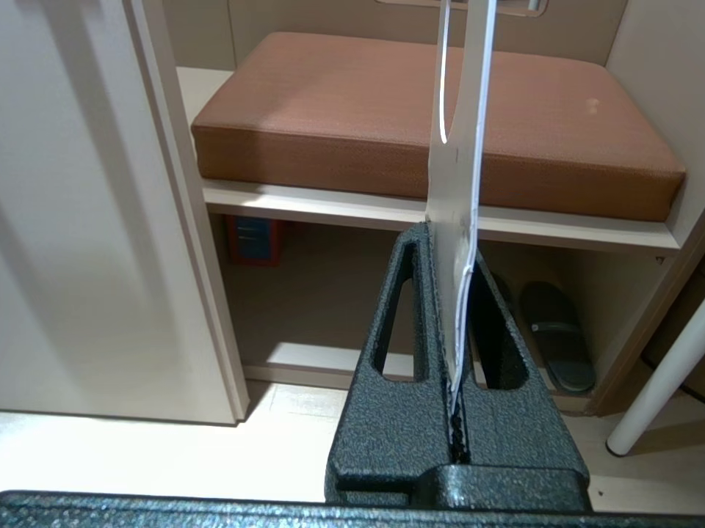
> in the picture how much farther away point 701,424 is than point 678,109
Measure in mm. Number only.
227
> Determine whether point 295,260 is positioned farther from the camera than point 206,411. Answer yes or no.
Yes.
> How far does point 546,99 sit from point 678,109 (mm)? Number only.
194
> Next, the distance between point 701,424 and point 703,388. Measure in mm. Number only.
72
